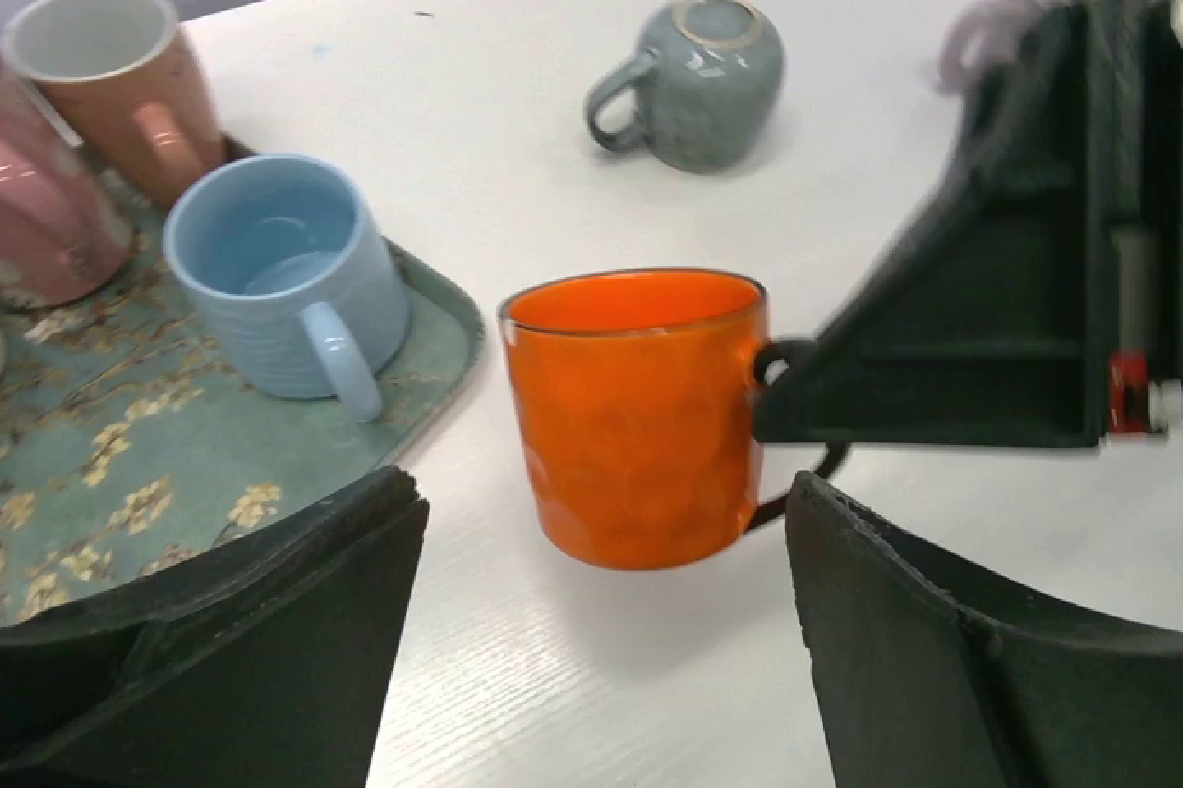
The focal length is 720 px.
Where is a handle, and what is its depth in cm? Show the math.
Position in the image: (329, 335)
Opposite edges: (314, 304), (371, 419)
Size in pixels = sqrt((371 - 314)**2 + (419 - 304)**2) = 128 px
Physical size ~ 6.0 cm
Depth = focal length * physical size / size in pixels = 720 * 6.0 / 128 = 33.8 cm
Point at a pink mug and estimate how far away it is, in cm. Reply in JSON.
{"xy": [20, 220], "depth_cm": 34.4}
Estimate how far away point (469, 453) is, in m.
0.380
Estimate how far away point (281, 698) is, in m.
0.091
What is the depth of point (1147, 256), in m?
0.156
